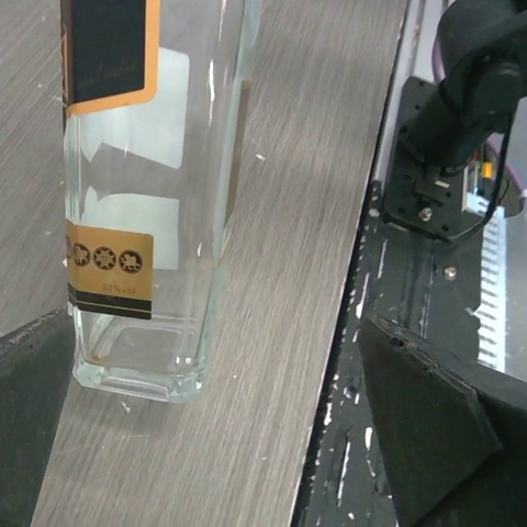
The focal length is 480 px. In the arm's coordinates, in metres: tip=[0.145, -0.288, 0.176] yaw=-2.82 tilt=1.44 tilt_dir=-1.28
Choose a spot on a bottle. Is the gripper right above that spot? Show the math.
Bottle: pixel (157, 65)
Going straight down, the gripper lands at: (186, 396)
Offset right in the picture ≈ -0.026 m
Offset up in the picture ≈ 0.077 m
Picture right, in the arm's axes = (cos(yaw), sin(yaw)) = (cos(-2.82), sin(-2.82)) = (-0.949, -0.316)
Picture up, in the arm's axes = (-sin(yaw), cos(yaw)) = (0.316, -0.949)
Move = offset right × picture right + offset up × picture up = -0.026 × (-0.949, -0.316) + 0.077 × (0.316, -0.949) = (0.049, -0.065) m
Target = tip + move = (0.145, -0.288) + (0.049, -0.065) = (0.194, -0.353) m
Length of the move = √(0.049² + (-0.065)²) = 0.081 m
Lined up (within 0.02 m)? 0.081 ≥ 0.02, so no
